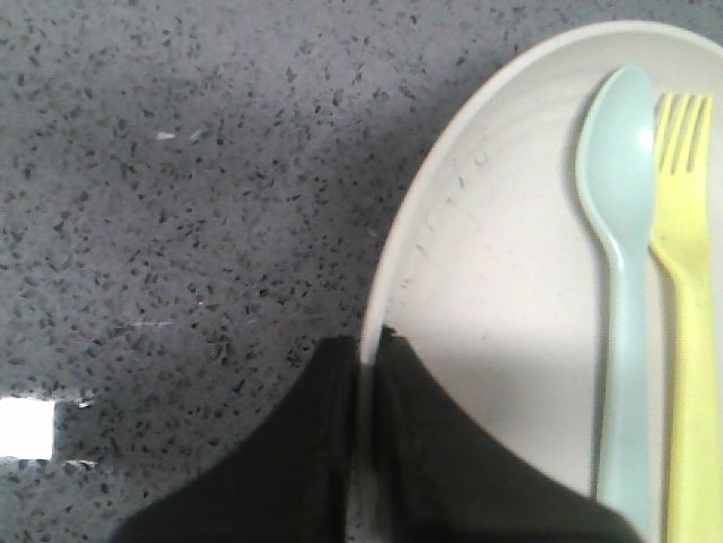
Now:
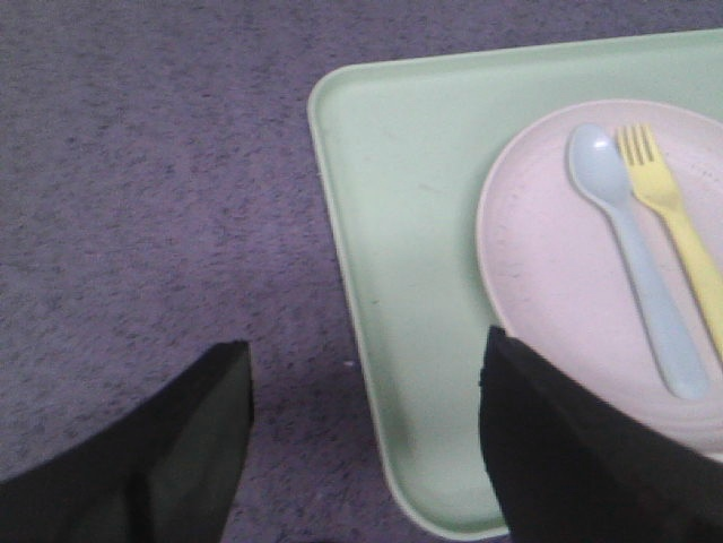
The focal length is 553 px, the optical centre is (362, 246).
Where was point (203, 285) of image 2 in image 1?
out of view
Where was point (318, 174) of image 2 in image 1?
out of view
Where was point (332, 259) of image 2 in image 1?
out of view
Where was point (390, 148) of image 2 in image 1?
out of view
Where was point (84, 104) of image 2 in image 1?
out of view
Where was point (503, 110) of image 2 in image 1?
out of view
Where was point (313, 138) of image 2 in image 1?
out of view
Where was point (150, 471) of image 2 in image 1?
on the gripper
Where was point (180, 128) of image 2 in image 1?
out of view
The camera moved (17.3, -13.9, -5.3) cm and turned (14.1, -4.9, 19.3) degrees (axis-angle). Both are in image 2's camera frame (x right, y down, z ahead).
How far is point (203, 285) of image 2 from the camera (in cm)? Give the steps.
Same point in image 1: out of view, so can't triangulate
Depth by eye ≈ 29.5 cm
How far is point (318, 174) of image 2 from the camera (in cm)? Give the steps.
Same point in image 1: out of view, so can't triangulate
Depth by eye ≈ 32.7 cm
